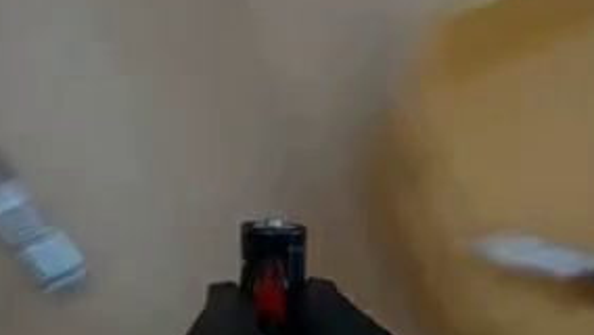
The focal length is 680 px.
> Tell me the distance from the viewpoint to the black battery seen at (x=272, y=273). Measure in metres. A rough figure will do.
I'd estimate 0.10 metres.
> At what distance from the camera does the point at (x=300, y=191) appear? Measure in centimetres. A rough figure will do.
Its depth is about 19 centimetres.
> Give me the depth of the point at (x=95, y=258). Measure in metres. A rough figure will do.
About 0.17 metres from the camera.
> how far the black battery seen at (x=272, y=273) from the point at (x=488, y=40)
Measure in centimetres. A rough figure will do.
I'd say 13 centimetres.
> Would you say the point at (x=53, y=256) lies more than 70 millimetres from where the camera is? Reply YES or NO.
YES
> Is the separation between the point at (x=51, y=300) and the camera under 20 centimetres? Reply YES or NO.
YES
